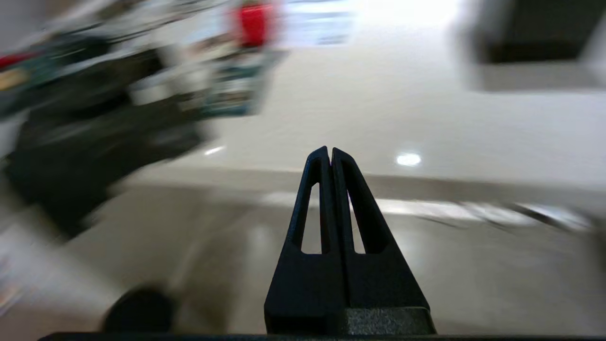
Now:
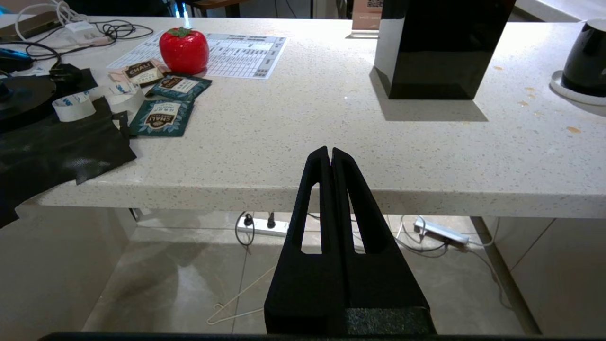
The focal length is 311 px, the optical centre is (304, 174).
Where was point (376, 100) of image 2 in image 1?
[474, 67]
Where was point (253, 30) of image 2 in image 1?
out of view
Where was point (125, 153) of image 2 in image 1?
[202, 134]
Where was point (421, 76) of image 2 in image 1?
[535, 36]
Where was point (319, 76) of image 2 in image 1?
[403, 40]
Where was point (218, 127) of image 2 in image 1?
[291, 104]
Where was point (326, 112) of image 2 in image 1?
[409, 85]
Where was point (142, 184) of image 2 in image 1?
[217, 167]
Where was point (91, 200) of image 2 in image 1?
[173, 180]
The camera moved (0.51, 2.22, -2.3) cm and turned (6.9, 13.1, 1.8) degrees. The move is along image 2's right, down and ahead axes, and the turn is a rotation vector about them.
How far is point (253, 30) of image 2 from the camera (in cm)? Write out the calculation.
Match in image 1: out of view, so can't triangulate
Depth ≈ 70.2 cm
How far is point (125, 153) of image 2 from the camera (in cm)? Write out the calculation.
Match in image 1: (202, 134)
Lens distortion: small
Without the rotation = (202, 134) rotated by (-6.9, -13.1, -1.8) degrees = (116, 174)
Shift in y = 174 − 153 = 21 px
Pixels from centre = 174 − 174 = 0 px
Depth = (focal length × move down − pixels from centre × move ahead) ÷ shift = (311 × 2.22 − 0 × (-2.3)) ÷ 21 = (690.42 − 0) ÷ 21 = 690.42 ÷ 21 = 32.9 cm
